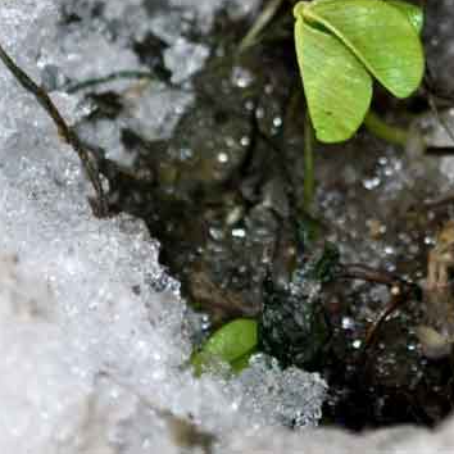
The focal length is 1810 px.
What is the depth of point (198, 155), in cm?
24.5
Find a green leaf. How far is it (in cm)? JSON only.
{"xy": [331, 82], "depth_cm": 21.3}
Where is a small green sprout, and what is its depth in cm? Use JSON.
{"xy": [354, 57], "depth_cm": 21.4}
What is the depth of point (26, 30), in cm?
22.8
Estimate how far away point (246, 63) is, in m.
0.25
